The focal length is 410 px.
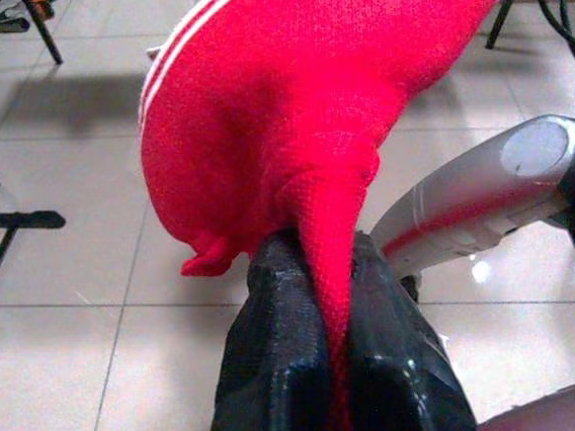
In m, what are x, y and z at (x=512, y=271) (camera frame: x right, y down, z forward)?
(0.522, 0.131, 0.952)

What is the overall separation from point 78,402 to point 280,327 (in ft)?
3.117

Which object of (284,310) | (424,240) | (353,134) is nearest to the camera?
(284,310)

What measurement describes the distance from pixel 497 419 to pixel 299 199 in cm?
35.1

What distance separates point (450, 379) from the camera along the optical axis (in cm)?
6.0

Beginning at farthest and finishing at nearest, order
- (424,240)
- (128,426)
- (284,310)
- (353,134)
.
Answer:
(128,426), (424,240), (353,134), (284,310)

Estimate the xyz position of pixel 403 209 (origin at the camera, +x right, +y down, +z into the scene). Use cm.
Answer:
(13.8, -0.6, 49.0)

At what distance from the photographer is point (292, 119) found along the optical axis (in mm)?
86

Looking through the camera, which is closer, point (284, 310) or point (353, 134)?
point (284, 310)

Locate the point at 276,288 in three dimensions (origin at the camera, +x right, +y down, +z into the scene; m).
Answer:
(-0.002, 0.012, 0.064)

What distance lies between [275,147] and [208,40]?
0.029 metres

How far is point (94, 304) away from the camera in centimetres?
94.1

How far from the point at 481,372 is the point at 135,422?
0.704m

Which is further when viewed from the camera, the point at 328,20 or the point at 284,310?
the point at 328,20

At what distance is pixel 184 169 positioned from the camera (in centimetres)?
11.2

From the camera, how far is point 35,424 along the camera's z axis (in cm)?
80.3

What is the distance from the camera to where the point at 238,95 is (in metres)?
0.094

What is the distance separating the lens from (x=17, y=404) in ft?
2.700

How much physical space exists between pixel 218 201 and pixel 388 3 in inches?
2.71

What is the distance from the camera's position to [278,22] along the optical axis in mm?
87

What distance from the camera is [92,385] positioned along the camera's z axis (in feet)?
2.765

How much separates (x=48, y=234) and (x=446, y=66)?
115.3 cm

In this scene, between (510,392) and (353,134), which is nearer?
(353,134)
